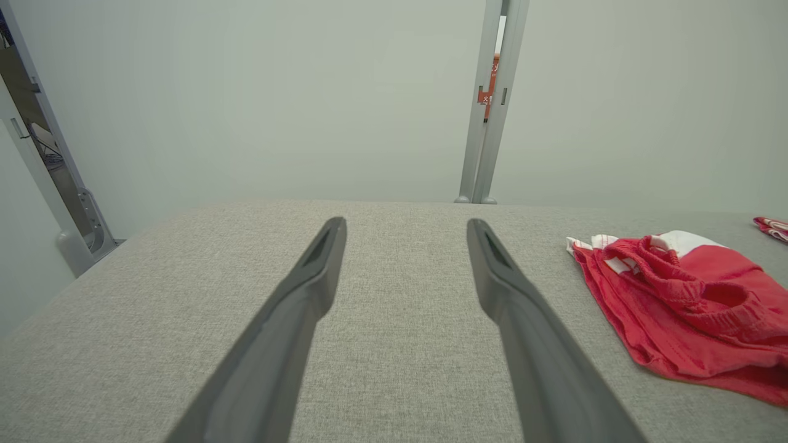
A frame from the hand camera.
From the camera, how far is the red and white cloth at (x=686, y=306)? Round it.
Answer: Estimated at 21 cm.
